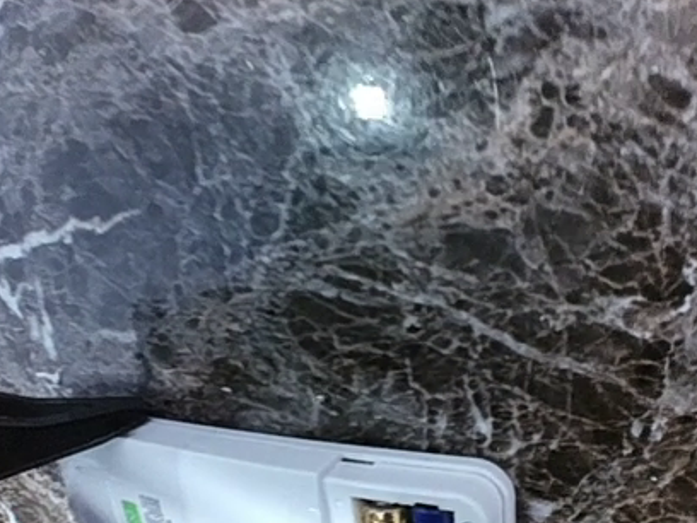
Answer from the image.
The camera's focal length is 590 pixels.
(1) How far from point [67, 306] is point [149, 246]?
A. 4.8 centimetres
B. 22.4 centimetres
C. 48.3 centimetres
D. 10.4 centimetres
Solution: A
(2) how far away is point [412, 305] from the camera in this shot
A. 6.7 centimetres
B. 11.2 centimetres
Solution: B
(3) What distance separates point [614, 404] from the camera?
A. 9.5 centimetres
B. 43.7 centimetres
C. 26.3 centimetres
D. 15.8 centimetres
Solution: A
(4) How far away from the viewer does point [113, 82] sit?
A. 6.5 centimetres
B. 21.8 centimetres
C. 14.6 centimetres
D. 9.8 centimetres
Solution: C
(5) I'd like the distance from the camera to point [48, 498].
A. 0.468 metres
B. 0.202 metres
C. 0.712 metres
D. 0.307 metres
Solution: B
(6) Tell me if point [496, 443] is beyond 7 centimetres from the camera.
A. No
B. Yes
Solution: B
